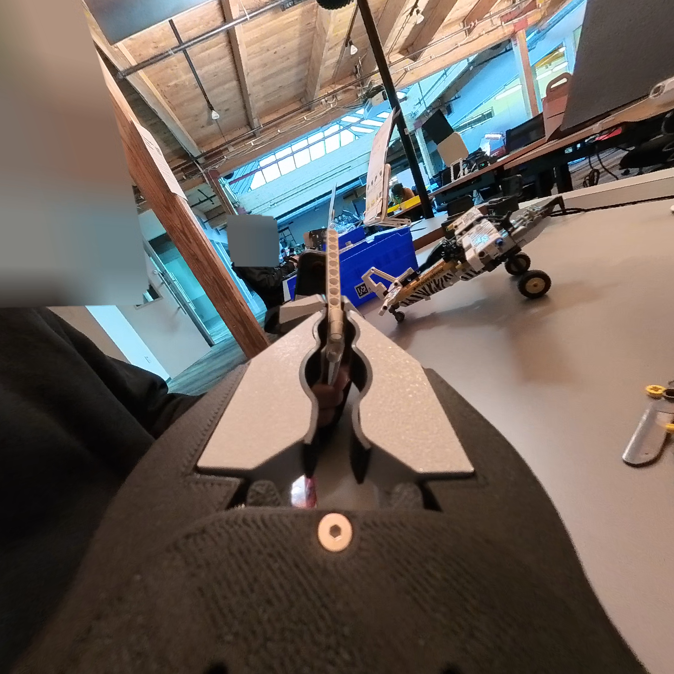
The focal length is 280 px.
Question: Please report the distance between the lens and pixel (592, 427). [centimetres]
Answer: Roughly 16.6 cm.

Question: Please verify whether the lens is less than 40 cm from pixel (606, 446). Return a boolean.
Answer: True

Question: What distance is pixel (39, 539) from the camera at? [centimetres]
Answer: 17.8 cm or so.

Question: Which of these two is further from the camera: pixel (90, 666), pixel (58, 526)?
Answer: Pixel (58, 526) lies farther out.

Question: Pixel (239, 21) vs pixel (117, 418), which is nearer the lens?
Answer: The nearer one is pixel (117, 418).

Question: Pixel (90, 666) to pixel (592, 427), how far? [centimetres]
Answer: 22.3 cm or so.

